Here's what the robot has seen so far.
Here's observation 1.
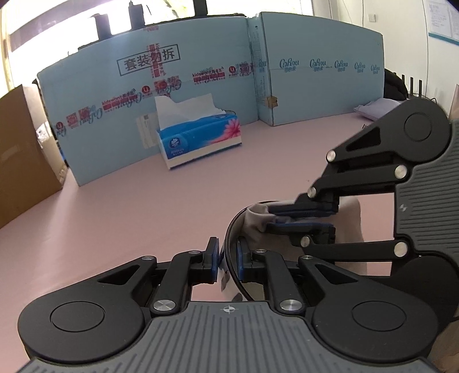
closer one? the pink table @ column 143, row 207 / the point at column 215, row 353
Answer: The point at column 215, row 353 is nearer the lens.
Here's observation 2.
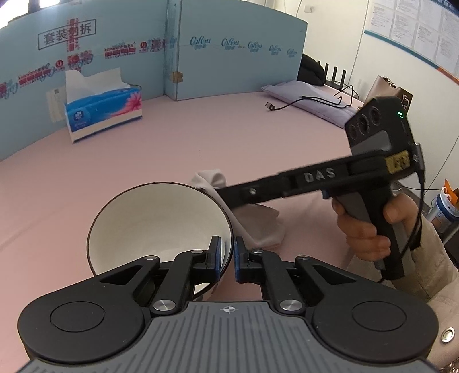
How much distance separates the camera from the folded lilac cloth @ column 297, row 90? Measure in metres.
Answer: Roughly 0.576 m.
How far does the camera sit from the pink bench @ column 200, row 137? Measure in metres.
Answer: Close to 0.358 m.
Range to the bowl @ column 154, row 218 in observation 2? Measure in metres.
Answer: About 0.169 m.
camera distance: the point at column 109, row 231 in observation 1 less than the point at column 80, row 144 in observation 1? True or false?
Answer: true
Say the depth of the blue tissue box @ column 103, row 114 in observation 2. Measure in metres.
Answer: Approximately 0.325 m.
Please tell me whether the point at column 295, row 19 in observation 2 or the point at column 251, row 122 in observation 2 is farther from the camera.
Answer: The point at column 295, row 19 in observation 2, it's more distant.
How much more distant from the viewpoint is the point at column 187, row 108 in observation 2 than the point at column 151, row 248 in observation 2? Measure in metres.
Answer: My estimate is 0.287 m.
